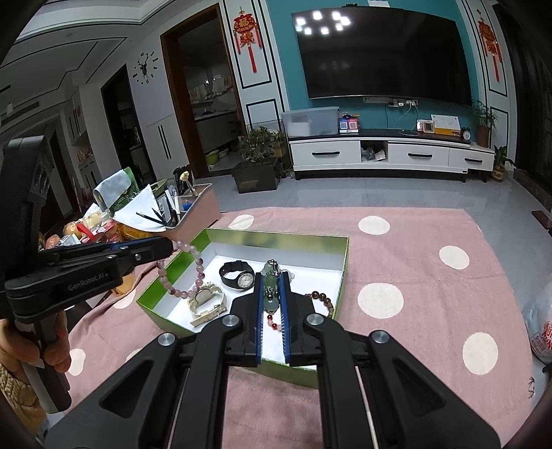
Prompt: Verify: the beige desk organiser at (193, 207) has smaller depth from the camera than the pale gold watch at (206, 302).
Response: no

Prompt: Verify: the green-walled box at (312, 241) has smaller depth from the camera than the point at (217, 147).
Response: yes

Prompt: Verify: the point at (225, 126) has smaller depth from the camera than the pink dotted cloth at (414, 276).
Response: no

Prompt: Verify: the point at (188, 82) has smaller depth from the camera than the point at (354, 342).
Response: no

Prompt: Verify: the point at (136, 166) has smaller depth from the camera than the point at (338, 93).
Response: no

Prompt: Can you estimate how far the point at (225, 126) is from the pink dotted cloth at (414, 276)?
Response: 377.7 centimeters

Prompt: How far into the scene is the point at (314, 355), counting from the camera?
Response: 6.1 centimeters

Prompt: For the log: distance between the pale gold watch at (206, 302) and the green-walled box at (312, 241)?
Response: 20.5 centimeters

